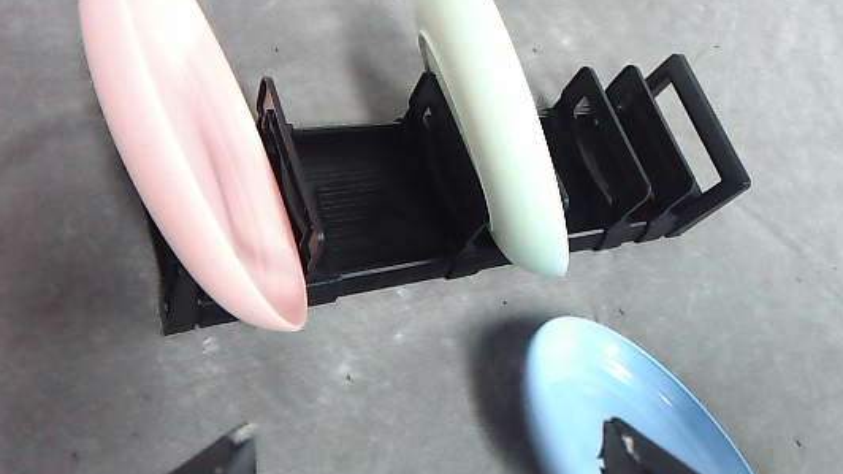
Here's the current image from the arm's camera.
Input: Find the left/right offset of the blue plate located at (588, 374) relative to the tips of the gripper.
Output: Right: 10.6 centimetres.
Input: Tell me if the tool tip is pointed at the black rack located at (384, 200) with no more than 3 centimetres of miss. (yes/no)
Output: No.
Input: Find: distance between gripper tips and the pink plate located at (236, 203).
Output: Around 29.6 centimetres.
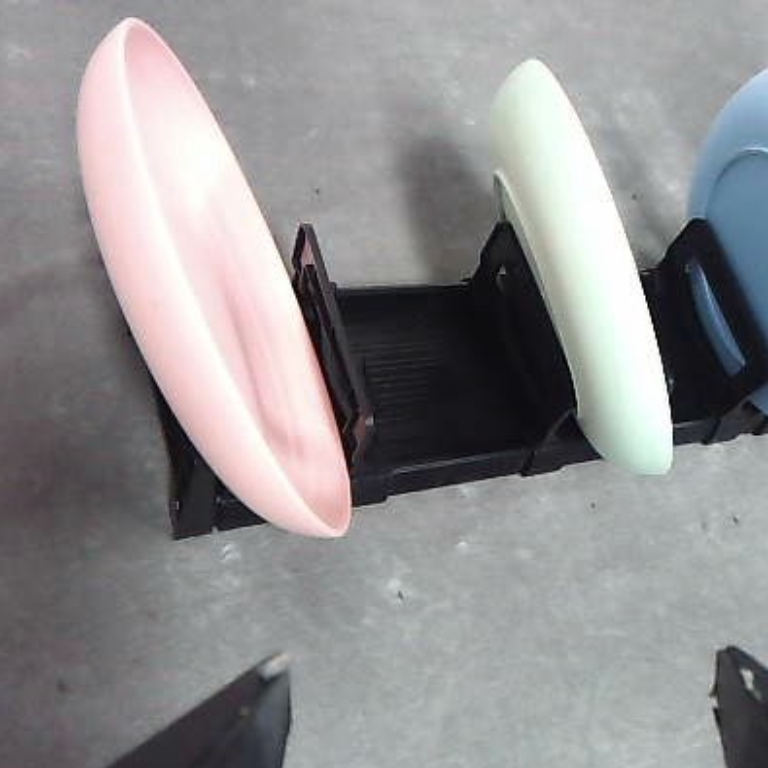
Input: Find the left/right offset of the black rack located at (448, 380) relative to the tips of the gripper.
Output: Left: 3.2 centimetres.
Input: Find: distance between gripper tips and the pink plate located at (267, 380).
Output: Around 29.2 centimetres.
